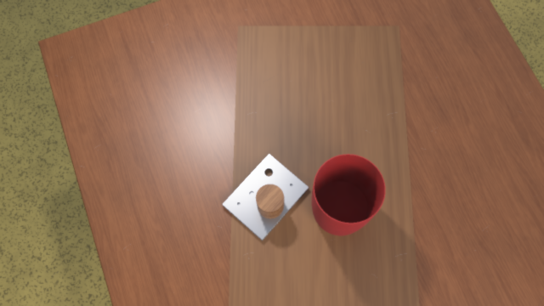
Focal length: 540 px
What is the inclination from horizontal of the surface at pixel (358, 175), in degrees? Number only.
87
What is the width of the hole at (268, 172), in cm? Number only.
1.4
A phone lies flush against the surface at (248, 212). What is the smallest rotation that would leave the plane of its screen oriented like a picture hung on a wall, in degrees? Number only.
90
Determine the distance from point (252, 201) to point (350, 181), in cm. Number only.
15.7
